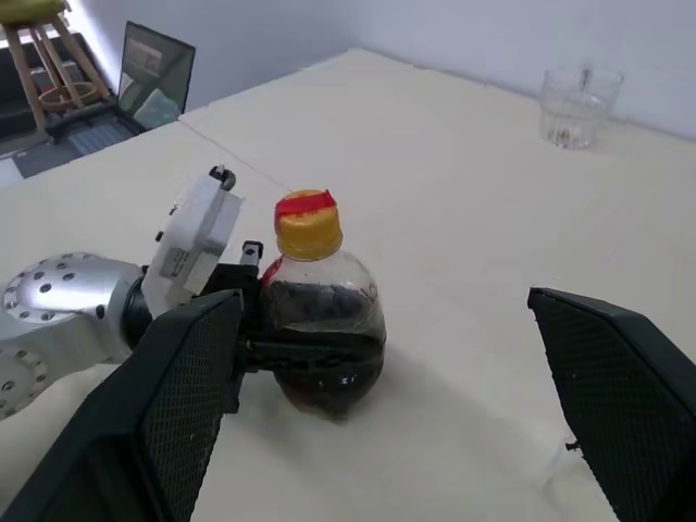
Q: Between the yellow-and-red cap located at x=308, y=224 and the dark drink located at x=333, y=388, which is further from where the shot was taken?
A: The dark drink
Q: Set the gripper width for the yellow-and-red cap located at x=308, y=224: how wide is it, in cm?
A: 3 cm
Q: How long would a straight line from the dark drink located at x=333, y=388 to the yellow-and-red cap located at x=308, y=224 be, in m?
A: 0.10 m
